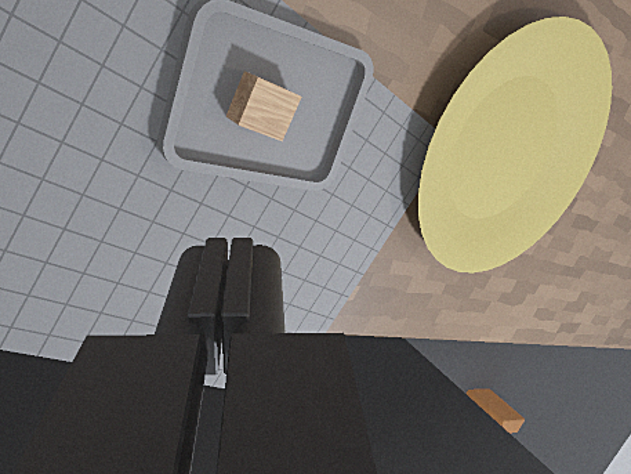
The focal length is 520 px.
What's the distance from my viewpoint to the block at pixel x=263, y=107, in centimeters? 35.8
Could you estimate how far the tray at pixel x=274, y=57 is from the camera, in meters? 0.369
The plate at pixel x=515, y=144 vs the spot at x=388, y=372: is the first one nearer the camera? Yes.
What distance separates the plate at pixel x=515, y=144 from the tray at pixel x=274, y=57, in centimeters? 31.0
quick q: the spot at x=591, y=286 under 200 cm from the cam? Yes.
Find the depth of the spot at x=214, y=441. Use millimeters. 783
